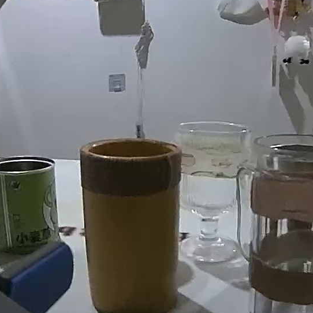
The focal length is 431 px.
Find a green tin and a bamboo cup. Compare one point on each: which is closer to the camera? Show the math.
Green tin: pixel (22, 204), depth: about 36.8 cm
Bamboo cup: pixel (129, 228), depth: about 27.0 cm
Comparison: 27.0 < 36.8
Closer: bamboo cup
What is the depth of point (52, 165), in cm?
40.0
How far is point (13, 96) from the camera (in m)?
1.35
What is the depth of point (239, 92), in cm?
135.4
